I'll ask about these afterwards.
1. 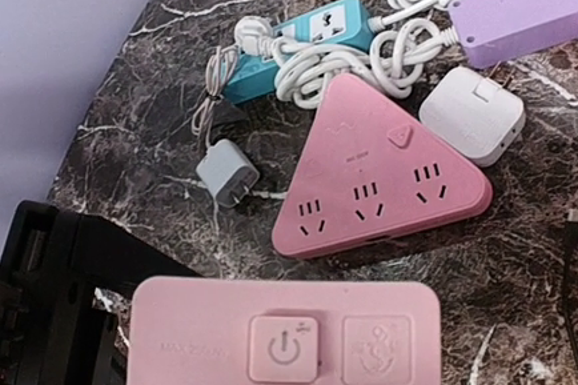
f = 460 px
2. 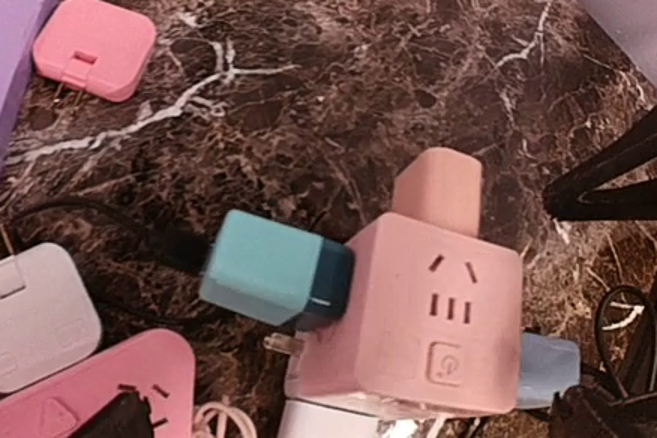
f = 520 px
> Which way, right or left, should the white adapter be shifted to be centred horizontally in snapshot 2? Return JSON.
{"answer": "right"}
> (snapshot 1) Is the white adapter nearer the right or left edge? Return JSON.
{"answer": "right"}
